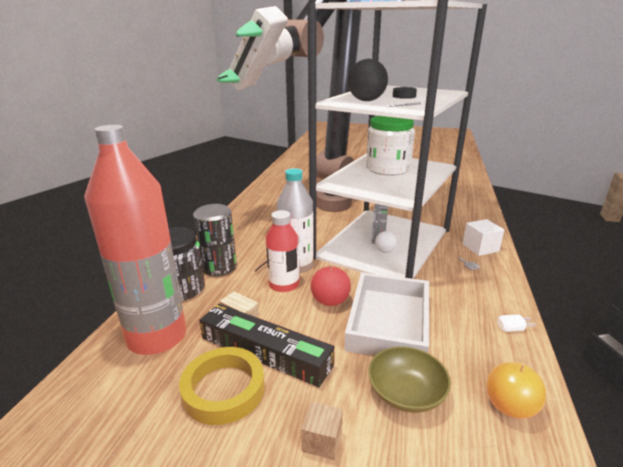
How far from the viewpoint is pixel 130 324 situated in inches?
22.22

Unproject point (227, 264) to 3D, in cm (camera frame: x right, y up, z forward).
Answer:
(-15.4, -5.6, 75.3)

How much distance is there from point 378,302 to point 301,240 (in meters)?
0.173

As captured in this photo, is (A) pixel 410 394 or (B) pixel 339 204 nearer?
(A) pixel 410 394

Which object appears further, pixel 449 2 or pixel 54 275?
pixel 54 275

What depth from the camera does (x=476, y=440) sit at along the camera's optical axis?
1.526ft

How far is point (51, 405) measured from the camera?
1.677 ft

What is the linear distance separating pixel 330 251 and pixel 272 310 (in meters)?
0.207

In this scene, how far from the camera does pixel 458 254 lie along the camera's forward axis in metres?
0.831

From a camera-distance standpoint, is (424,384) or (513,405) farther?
(424,384)

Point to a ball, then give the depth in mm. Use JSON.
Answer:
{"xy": [385, 242], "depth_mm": 798}

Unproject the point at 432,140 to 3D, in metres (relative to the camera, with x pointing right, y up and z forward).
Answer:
(0.467, 0.359, 1.593)

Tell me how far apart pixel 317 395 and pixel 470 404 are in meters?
0.189

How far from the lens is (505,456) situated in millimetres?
449

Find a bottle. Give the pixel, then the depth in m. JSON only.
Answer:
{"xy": [299, 215], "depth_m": 0.717}

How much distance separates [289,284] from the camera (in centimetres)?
71.4

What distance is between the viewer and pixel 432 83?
1.858 feet

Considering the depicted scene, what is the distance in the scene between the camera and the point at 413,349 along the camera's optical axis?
55.4 centimetres

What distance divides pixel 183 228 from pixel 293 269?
20.1 centimetres
